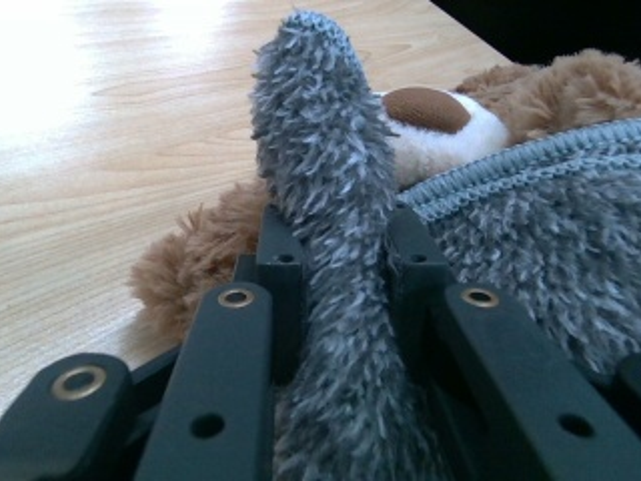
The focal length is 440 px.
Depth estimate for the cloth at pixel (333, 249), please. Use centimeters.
It's about 9.2 cm away.

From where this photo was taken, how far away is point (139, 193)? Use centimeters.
Depth: 21.0 cm.

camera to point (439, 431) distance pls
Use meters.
That's 0.074 m.

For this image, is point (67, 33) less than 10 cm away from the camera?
No.

